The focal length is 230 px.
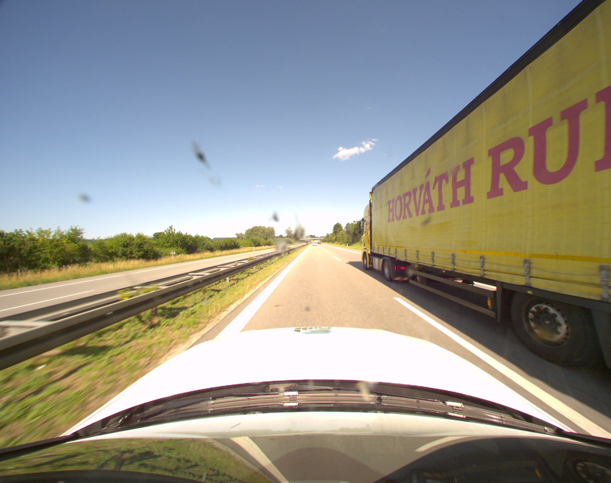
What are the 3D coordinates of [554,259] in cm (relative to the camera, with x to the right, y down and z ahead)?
(285, 22, 267)

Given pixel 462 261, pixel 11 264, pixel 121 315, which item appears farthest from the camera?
pixel 11 264

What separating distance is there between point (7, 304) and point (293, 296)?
8.97 meters

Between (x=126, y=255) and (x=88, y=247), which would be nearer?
(x=88, y=247)

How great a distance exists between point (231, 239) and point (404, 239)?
65486 mm

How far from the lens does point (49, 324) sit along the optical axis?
8.06 ft

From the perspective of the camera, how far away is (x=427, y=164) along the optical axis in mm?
5747

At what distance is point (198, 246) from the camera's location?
50090 millimetres

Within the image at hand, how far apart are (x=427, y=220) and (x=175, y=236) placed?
4444 cm

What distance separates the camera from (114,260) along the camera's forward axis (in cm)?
3009

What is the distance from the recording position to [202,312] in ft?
16.2

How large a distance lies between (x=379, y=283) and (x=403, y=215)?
8.26 ft

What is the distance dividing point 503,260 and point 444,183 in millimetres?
2146

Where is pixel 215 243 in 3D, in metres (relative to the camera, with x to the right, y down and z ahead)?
(-24.91, 0.91, 60.39)

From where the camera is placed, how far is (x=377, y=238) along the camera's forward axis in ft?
33.1

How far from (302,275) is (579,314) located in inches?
334

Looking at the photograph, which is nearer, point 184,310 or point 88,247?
point 184,310

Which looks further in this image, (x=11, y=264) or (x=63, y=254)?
(x=63, y=254)

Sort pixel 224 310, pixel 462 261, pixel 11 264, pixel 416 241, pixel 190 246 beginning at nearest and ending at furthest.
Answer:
1. pixel 462 261
2. pixel 224 310
3. pixel 416 241
4. pixel 11 264
5. pixel 190 246

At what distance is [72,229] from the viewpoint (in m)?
25.1

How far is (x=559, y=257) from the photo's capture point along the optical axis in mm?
2630

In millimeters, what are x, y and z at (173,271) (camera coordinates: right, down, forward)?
(-8882, 2031, 14857)

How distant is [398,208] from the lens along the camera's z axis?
24.4 ft
